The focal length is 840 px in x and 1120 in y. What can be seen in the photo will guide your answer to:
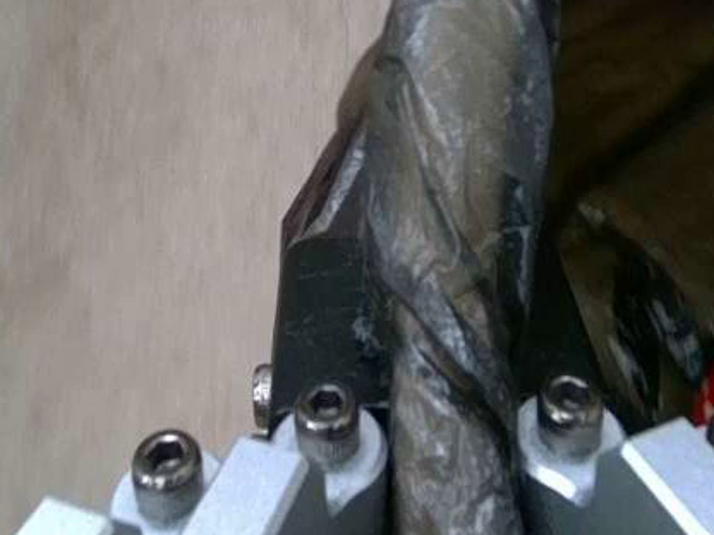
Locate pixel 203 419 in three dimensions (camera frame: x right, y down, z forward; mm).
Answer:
(-99, 73, 550)

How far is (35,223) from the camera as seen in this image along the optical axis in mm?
618

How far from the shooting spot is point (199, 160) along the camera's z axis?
2.125 feet

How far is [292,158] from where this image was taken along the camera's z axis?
65.3 cm

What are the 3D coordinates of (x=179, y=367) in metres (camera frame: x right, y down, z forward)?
(-0.119, 0.049, 0.566)

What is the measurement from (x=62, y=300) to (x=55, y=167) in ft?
0.33

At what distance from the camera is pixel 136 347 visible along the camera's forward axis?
0.57 m

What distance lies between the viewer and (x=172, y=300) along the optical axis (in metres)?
0.59

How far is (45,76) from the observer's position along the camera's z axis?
2.275ft

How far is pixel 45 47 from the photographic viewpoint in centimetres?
71.1

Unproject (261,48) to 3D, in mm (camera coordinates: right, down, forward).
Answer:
(-81, -139, 700)

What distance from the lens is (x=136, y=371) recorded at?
22.21 inches

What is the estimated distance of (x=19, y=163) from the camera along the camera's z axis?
2.121ft
